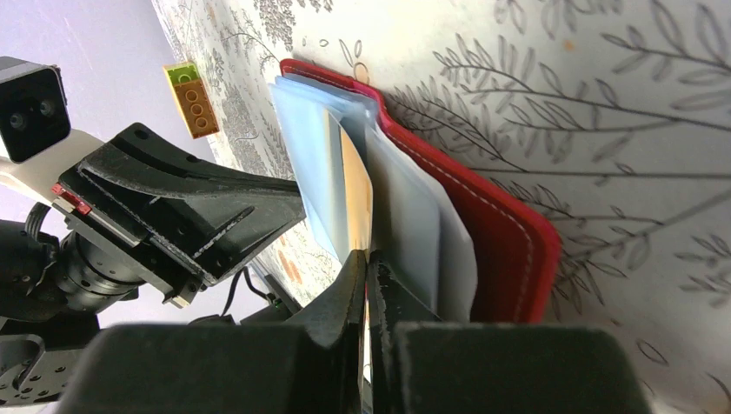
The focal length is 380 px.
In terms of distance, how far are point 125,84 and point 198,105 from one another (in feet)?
0.945

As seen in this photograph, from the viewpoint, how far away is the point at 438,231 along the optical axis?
0.109 meters

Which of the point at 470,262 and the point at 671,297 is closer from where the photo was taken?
the point at 671,297

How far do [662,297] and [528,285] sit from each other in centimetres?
2.8

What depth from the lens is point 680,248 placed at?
0.220 feet

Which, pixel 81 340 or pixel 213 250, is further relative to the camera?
pixel 81 340

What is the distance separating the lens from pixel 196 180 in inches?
8.60

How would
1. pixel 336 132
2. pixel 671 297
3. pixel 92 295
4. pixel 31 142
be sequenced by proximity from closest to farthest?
pixel 671 297 < pixel 336 132 < pixel 31 142 < pixel 92 295

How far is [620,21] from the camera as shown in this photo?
62 millimetres

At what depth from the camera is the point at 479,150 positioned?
0.331 feet

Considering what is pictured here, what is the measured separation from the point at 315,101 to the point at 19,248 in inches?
8.74

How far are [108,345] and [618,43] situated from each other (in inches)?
3.26

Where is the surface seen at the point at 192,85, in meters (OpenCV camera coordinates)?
(-0.198, -0.139, 0.431)

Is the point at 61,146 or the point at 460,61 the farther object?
the point at 61,146

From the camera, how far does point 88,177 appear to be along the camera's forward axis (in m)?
0.200

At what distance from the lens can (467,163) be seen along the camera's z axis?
107 millimetres

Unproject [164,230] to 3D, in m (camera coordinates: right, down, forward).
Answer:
(-0.116, 0.013, 0.217)

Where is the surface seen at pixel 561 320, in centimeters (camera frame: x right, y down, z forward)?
(5.2, 3.0, 9.9)

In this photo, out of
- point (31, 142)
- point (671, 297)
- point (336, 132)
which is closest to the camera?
point (671, 297)

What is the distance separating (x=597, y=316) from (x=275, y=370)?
0.086m

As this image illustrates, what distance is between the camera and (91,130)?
0.612m

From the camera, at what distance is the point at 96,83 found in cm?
60.5

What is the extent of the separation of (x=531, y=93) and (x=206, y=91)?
0.424m
